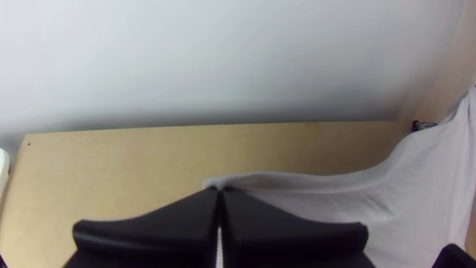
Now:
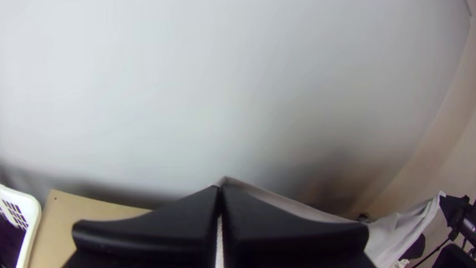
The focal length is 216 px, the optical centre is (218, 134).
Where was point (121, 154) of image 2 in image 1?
[108, 63]
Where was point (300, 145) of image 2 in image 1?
[340, 19]
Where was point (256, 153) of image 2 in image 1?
[289, 29]
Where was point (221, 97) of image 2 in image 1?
out of view
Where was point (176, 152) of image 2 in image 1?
[181, 39]
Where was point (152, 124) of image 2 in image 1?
[142, 3]
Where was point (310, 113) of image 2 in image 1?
out of view
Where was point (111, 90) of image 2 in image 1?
out of view
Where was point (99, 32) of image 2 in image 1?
out of view
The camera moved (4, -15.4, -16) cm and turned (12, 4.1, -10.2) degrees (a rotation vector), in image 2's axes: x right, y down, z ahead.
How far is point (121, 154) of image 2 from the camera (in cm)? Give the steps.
Match in image 1: (108, 63)
Lens distortion: too large to triangulate
Depth ~ 53.4 cm
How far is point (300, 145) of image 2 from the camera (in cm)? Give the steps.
Match in image 1: (340, 19)
Lens distortion: too large to triangulate
Depth ~ 59.6 cm
